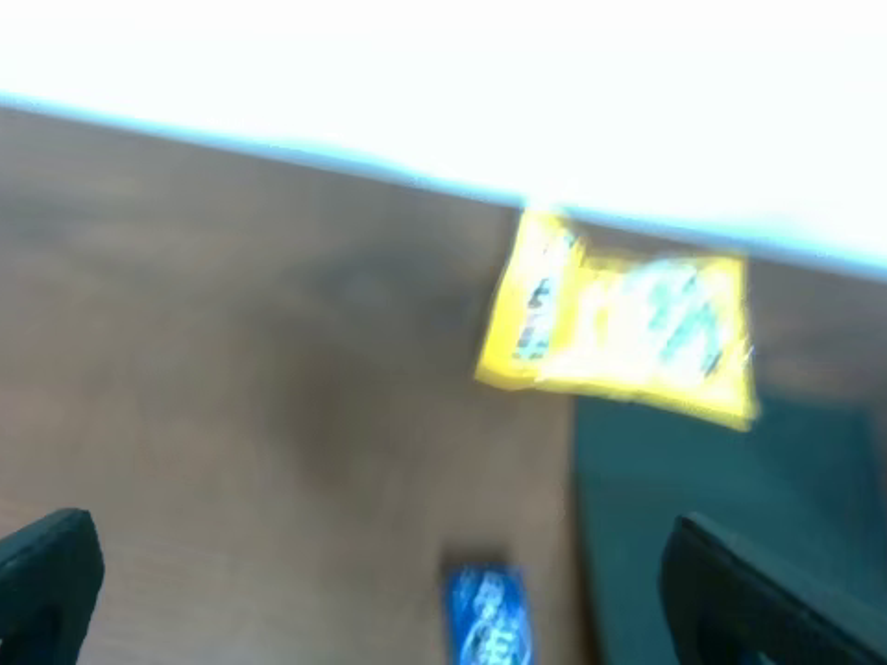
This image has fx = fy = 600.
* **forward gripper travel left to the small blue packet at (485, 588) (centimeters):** 14
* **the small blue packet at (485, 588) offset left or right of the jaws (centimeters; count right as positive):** +5
